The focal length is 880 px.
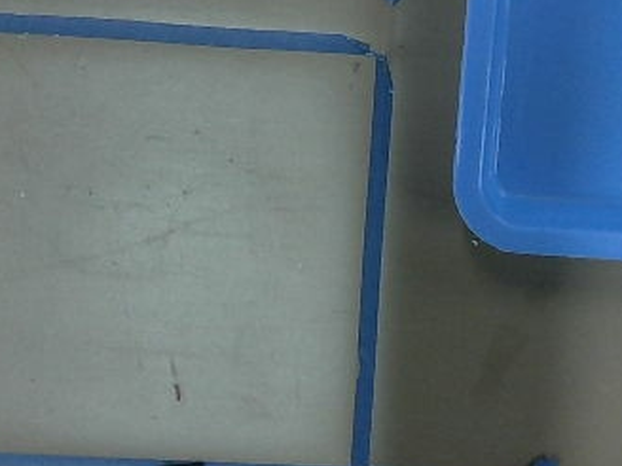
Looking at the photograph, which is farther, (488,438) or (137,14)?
(488,438)

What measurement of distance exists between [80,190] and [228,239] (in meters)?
0.082

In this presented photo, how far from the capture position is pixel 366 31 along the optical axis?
0.453 meters

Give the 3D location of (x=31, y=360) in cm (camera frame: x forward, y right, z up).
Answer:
(50.8, -15.1, -6.9)

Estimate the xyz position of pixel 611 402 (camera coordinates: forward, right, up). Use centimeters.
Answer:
(48.9, 16.9, -9.6)

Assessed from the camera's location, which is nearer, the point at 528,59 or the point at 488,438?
the point at 528,59

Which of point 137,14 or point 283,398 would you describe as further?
point 283,398

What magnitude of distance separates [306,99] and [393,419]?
0.185 metres

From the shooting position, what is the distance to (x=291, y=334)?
0.494 meters

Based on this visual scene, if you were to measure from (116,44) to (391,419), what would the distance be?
252 mm

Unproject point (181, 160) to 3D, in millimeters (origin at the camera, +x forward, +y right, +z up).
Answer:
(476, -68, 39)

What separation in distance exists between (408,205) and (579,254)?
0.094 m

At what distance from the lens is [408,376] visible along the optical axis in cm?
49.4

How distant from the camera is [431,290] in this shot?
1.582ft

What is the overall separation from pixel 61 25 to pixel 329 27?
13.8 centimetres

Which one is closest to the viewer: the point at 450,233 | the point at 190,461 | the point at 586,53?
the point at 586,53

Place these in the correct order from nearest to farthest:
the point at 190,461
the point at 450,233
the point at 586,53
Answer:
the point at 586,53 → the point at 450,233 → the point at 190,461

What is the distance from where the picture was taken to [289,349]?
0.496 metres

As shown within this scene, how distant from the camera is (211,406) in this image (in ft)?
1.661

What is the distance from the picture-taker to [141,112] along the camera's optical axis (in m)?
0.472

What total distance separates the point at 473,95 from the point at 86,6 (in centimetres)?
20.5

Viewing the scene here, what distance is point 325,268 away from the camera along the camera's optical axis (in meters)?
0.484

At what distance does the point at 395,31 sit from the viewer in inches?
17.78
